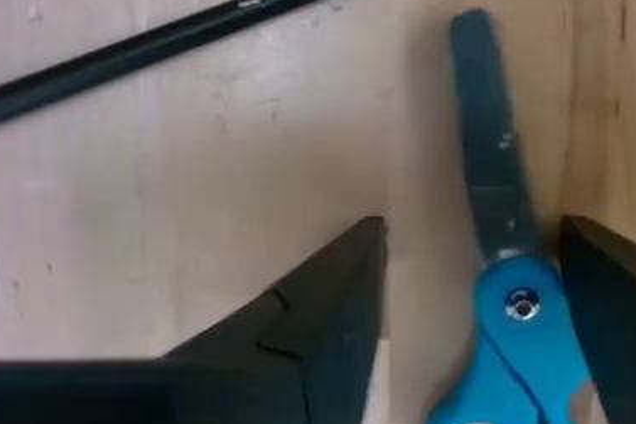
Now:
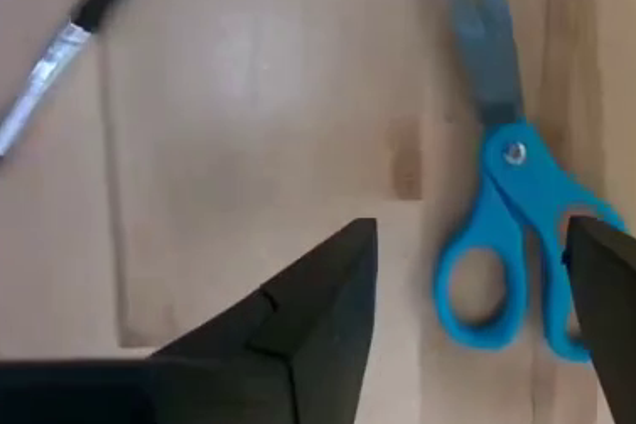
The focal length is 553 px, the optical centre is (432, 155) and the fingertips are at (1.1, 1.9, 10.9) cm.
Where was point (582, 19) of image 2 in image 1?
[628, 86]
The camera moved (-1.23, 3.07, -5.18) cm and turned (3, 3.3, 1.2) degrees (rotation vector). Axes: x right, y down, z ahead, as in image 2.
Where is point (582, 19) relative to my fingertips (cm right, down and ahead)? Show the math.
Same point in image 1: (628, 86)
Lens distortion: small
Corrected for the turn = (628, 86) rotated by (-3, -3.3, -1.2) degrees = (591, 113)
Parallax in y = 113 - 19 = 94 px
Pixels from centre = 113 - 155 = -42 px
Depth = (focal length × move down - pixels from centre × move ahead) / parallax = (553 × 3.07 - (-42) × (-5.18)) / 94 = (1697.71 - 217.56) / 94 = 1480.15 / 94 = 15.7 cm
Right of the camera = (x - centre x) × depth / focal length = (582 - 432) × 15.7 / 553 = 4.3 cm
Down from the camera = (y - centre y) × depth / focal length = (19 - 155) × 15.7 / 553 = -3.9 cm
Offset = (right, down, depth) - fingertips = (4.3, -3.9, 15.7) - (1.1, 1.9, 10.9) = (3.2, -5.8, 4.8) cm
Is that point where the fingertips would close? no
